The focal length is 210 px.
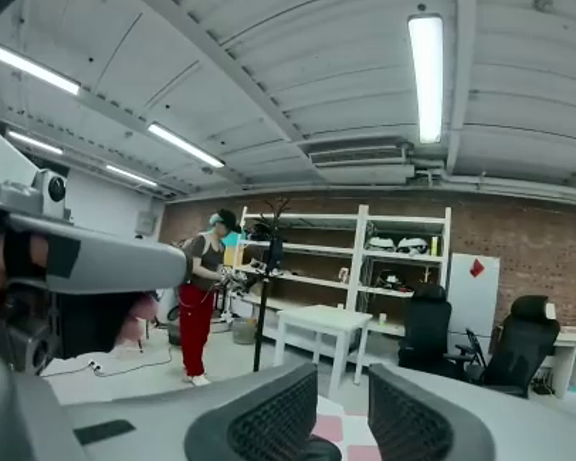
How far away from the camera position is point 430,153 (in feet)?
7.727

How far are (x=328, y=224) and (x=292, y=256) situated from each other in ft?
2.812

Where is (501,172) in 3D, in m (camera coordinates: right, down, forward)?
(2.907, -0.962, 2.072)

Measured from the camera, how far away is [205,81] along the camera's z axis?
220.6 cm

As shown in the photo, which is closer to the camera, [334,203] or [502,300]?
[502,300]

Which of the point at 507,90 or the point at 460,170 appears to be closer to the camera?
the point at 507,90

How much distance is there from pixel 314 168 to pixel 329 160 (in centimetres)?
36.2

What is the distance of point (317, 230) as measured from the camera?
3484 millimetres

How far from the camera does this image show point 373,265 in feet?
9.198

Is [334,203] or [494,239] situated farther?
[334,203]

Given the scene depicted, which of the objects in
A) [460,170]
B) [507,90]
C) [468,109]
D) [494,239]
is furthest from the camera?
[460,170]

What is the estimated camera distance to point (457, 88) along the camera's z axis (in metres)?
1.234

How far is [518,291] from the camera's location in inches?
63.96

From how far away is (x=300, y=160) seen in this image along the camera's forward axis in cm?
355.7

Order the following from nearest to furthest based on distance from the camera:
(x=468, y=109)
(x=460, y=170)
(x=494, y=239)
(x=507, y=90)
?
1. (x=507, y=90)
2. (x=468, y=109)
3. (x=494, y=239)
4. (x=460, y=170)

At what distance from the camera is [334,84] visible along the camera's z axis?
6.295ft

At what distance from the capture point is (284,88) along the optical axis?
7.065ft

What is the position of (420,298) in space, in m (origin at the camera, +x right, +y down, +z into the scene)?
(1.257, 0.646, 1.724)

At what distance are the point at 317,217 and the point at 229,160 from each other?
2226 mm

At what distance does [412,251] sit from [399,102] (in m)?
1.586

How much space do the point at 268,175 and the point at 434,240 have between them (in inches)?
131.76

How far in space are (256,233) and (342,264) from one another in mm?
1422

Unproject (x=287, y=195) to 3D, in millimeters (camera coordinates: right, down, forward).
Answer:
(-23, -666, 4106)
